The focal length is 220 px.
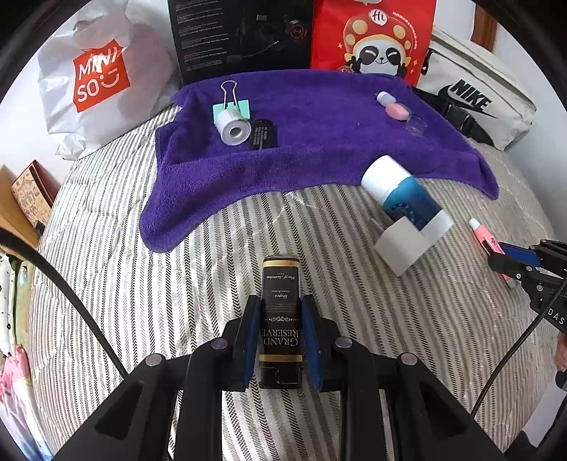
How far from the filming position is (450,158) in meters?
0.156

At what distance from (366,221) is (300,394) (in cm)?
12.9

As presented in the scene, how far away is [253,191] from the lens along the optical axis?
6.46 inches

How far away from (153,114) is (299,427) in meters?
0.399

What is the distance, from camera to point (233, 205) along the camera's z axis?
16.5cm

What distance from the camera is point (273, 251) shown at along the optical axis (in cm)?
14.6

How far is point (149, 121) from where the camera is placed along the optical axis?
0.248 metres

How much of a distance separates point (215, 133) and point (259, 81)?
12.0 centimetres

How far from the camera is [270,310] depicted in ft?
0.375

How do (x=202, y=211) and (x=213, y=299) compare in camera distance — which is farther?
(x=202, y=211)

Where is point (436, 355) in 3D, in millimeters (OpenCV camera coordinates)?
(107, 74, 106)

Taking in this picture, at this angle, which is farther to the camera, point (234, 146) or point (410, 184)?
point (234, 146)

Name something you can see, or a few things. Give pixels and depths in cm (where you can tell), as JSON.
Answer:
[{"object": "purple towel", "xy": [319, 142]}, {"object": "black bottle", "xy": [280, 319], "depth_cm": 11.2}, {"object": "striped bed", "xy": [106, 284], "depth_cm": 13.2}, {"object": "white charger block", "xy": [400, 248], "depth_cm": 12.4}]

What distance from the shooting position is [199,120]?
19.6cm

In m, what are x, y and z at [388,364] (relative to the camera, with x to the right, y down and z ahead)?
(0.041, 0.044, 0.066)

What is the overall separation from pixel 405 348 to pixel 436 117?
298 millimetres

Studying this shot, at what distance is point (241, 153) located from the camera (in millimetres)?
137

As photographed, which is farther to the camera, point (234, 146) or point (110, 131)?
point (110, 131)
